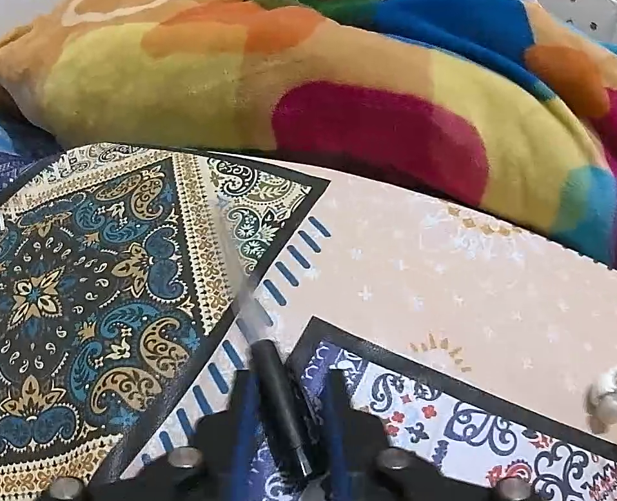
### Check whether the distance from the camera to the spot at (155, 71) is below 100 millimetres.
no

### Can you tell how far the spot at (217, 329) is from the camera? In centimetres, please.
approx. 14.1 centimetres

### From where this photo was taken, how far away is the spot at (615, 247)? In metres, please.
approx. 0.205 metres

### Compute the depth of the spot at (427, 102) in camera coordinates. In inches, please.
approx. 8.6 inches

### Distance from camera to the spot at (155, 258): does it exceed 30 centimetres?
no

